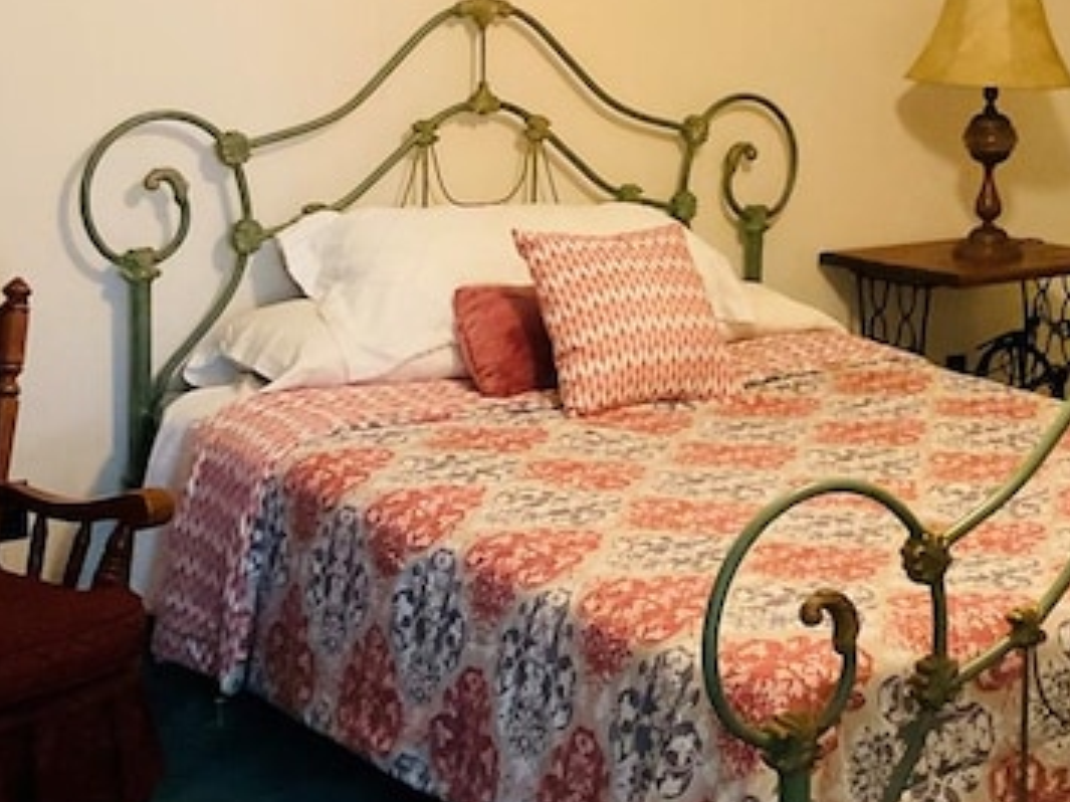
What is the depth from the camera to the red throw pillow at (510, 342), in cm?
407.0
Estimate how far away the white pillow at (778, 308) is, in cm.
463.3
